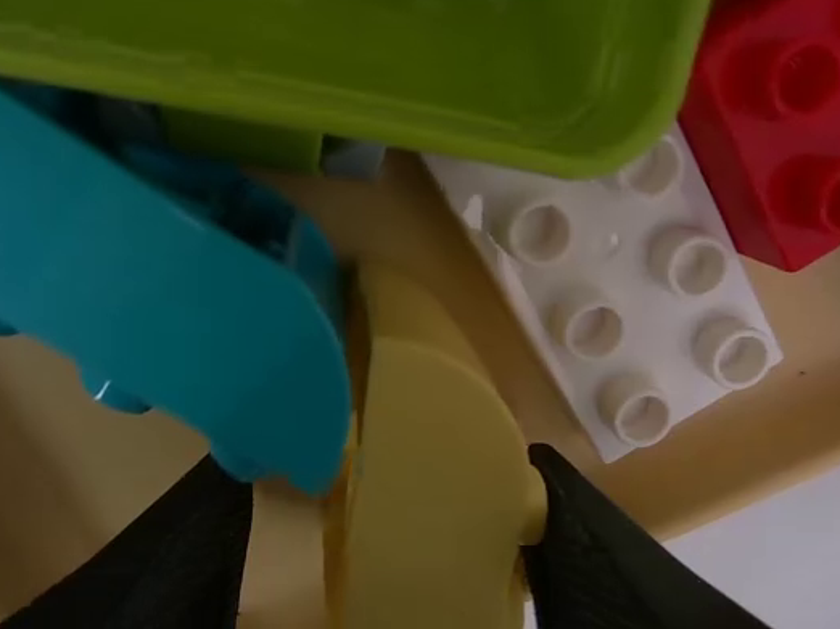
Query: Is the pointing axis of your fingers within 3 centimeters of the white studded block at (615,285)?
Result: No.
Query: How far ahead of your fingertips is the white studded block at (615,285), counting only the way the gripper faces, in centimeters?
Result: 0.7 centimeters.
